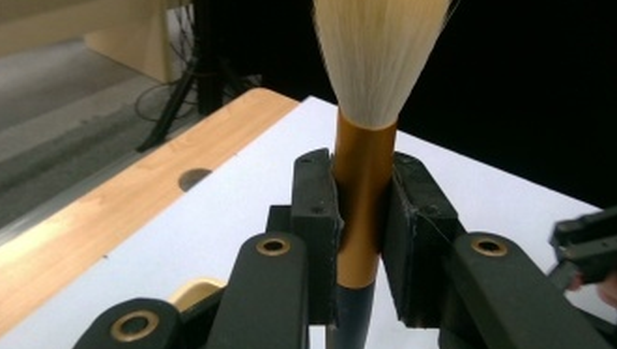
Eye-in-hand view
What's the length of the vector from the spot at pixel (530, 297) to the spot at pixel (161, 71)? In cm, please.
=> 208.1cm
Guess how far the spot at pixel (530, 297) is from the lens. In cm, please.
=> 6.0cm
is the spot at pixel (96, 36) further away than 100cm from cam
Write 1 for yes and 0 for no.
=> 1
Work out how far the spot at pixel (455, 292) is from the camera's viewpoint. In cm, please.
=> 7.5cm
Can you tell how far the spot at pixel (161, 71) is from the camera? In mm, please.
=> 1942mm
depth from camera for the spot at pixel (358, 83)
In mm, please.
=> 83mm
